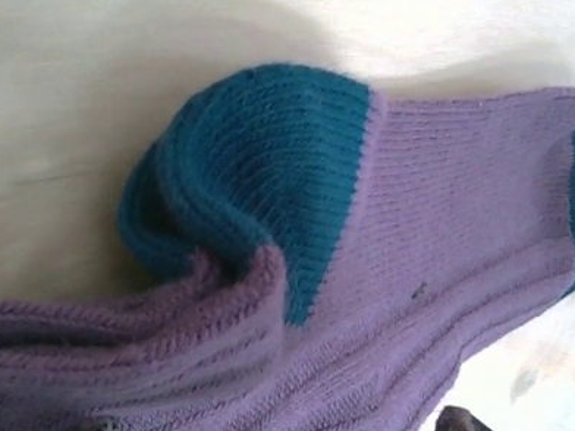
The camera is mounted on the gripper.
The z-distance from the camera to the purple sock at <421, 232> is 13.9 centimetres.
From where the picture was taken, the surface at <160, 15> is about 8.5 centimetres away.
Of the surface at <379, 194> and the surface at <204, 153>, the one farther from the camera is the surface at <379, 194>.
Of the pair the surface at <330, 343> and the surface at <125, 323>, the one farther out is the surface at <330, 343>.
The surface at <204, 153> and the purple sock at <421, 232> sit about 7.3 centimetres from each other.
